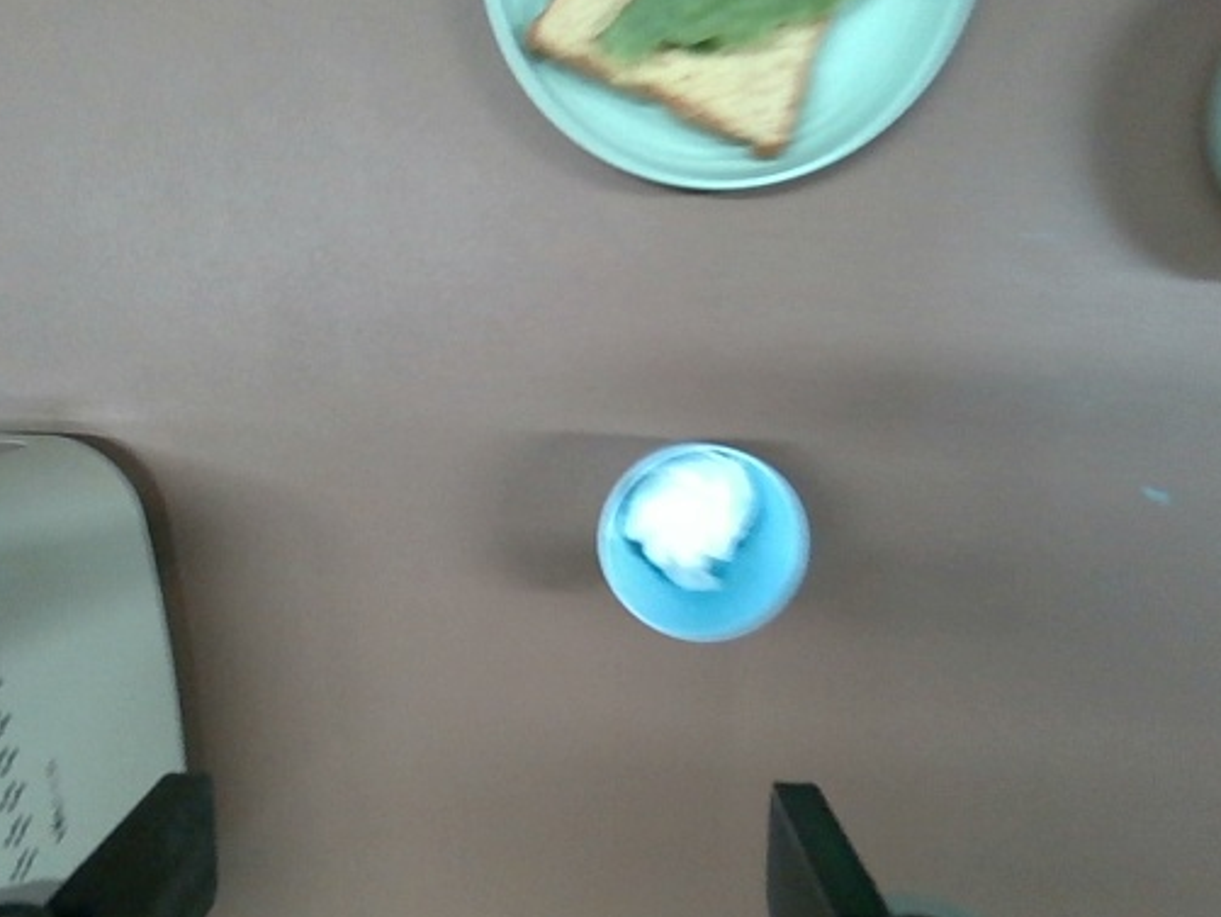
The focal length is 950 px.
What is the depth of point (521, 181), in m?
0.417
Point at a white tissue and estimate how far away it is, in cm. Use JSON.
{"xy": [687, 516], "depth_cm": 40.3}
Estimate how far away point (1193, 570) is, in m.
0.430
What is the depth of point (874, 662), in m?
0.447
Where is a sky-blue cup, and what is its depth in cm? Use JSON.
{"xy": [764, 575], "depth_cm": 37.8}
